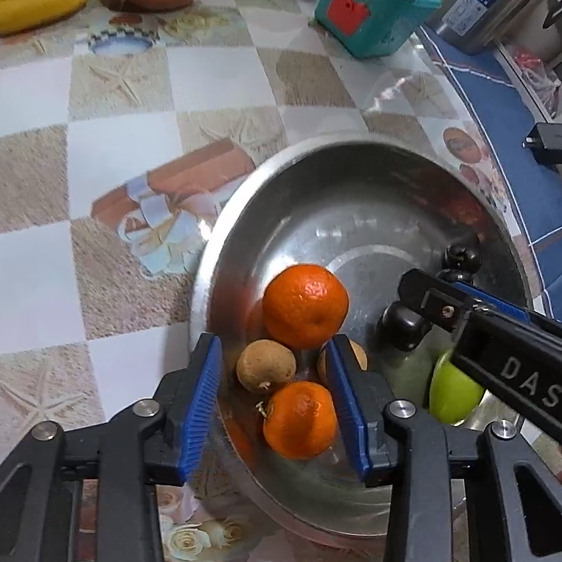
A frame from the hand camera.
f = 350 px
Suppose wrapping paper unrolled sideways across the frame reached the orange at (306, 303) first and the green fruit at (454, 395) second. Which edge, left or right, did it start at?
Left

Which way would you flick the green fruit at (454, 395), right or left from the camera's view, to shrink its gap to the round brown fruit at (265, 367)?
Left

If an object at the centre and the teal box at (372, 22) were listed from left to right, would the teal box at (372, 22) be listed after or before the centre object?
After

